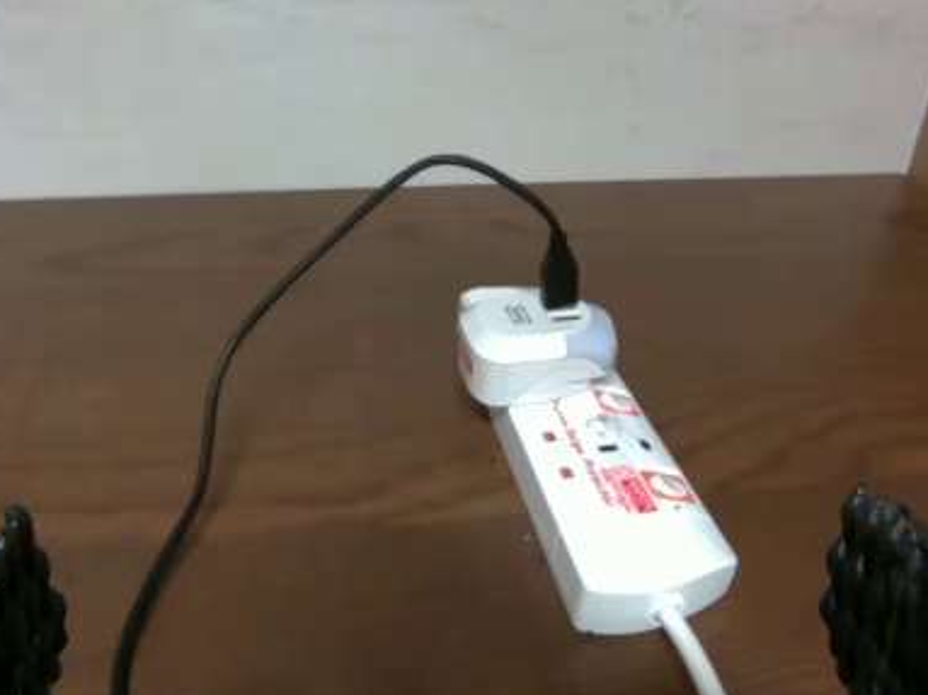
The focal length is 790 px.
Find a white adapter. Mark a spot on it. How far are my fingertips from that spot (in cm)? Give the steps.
Where the fingertips would meet: at (422, 595), depth ≈ 9.5 cm
White adapter: at (536, 354), depth ≈ 34.1 cm
Forward = object depth - fingertip depth = 34.1 - 9.5 = 24.6 cm
Right of the fingertips ≈ 4.9 cm
Down from the fingertips ≈ -1.4 cm
Total distance = sqrt(forward^2 + right^2 + down^2) = sqrt(24.6^2 + 4.9^2 + (-1.4)^2) = 25.1 cm
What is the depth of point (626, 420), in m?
0.340
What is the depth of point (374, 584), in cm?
29.5
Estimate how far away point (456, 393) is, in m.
0.399
